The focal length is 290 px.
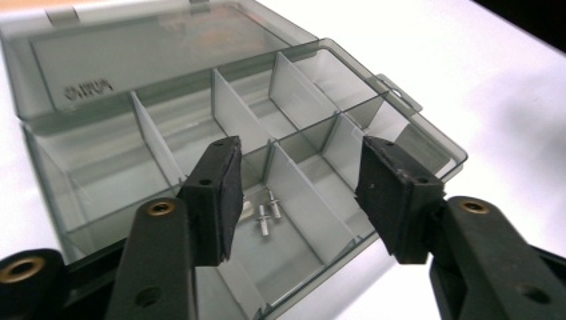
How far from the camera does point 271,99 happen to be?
22.6 cm

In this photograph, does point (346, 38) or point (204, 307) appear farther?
point (346, 38)

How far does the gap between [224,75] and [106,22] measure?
0.142m

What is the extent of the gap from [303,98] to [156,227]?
0.480 ft

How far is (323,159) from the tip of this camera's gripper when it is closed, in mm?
96

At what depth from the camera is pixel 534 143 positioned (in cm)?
26.0

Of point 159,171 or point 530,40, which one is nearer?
point 159,171

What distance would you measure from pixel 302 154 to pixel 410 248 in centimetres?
10.9

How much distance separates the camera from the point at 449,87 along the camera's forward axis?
0.288 metres

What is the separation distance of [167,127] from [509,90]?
343 mm

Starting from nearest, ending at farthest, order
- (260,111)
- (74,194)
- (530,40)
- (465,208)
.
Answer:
(465,208) < (74,194) < (260,111) < (530,40)

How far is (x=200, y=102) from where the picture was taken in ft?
0.636

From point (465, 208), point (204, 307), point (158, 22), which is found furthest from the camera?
point (158, 22)

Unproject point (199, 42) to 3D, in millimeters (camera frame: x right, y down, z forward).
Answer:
(-73, -103, 252)

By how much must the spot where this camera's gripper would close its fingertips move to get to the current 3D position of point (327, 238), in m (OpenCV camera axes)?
(0.017, 0.043, 0.035)

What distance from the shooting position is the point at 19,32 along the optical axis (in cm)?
21.8

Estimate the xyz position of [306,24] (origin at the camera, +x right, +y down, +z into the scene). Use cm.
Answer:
(2.5, -14.4, 30.6)

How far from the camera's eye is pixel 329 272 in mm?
116

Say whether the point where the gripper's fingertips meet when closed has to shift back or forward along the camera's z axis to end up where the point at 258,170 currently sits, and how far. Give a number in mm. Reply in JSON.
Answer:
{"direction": "forward", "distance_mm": 54}

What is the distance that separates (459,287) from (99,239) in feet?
0.412

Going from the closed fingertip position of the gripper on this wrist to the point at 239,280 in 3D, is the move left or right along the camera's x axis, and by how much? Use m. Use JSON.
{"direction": "left", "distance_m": 0.022}

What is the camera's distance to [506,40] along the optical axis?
0.382m

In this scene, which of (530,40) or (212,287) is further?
(530,40)

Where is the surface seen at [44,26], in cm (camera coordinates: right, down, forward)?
(-18.6, -10.5, 22.5)

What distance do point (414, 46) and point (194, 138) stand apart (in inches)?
10.63

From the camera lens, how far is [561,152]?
260mm

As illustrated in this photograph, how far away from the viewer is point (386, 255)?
170mm
